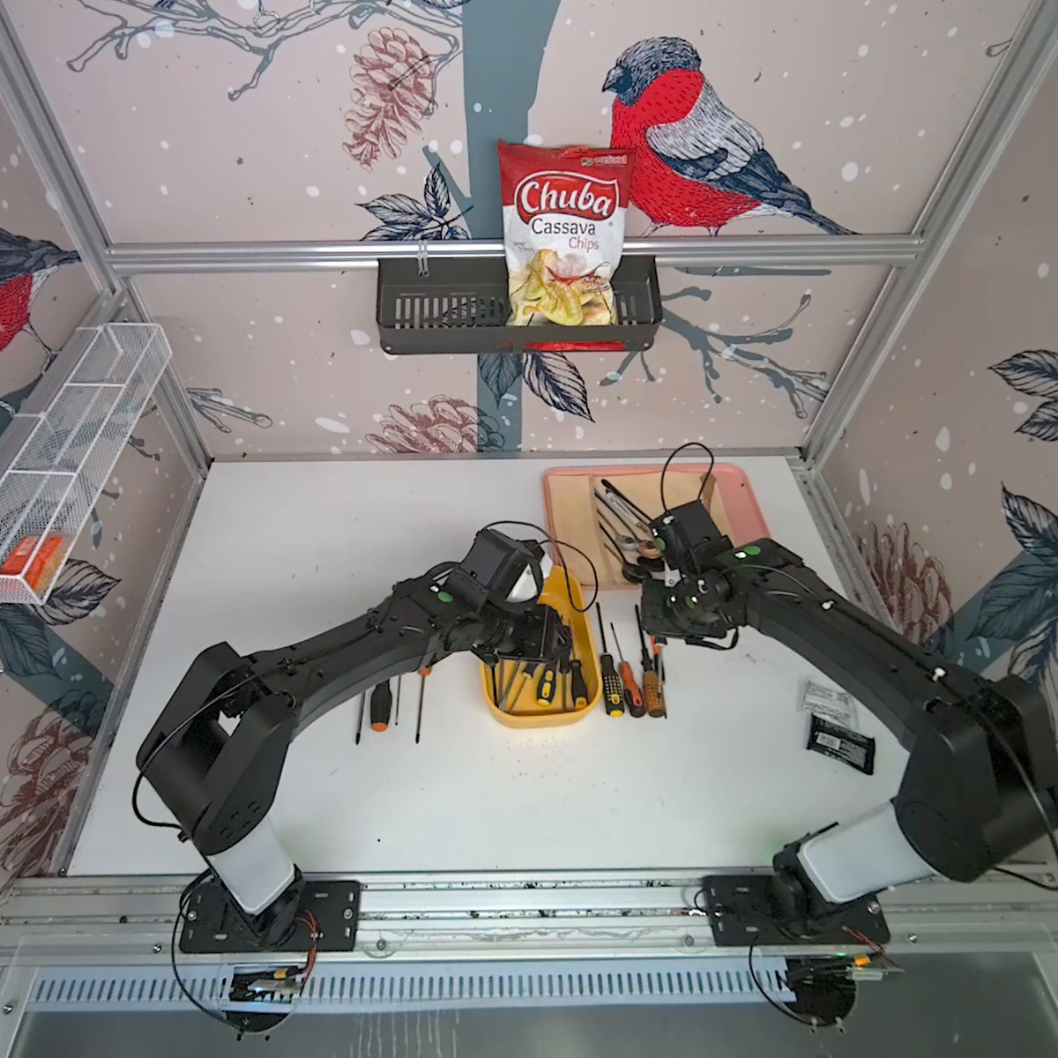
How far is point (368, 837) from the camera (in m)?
0.811
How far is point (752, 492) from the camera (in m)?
1.168
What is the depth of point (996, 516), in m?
0.833
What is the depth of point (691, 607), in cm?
70.0
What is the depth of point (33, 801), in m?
0.811
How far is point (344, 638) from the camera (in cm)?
54.8
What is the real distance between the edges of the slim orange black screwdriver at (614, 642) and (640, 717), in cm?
11.7
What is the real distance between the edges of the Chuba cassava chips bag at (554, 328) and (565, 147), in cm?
23.2
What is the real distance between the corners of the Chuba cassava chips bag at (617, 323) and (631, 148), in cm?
22.0
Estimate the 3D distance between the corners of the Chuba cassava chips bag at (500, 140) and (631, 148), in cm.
17.3
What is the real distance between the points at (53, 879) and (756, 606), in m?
0.918
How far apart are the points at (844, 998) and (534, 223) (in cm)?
98.6
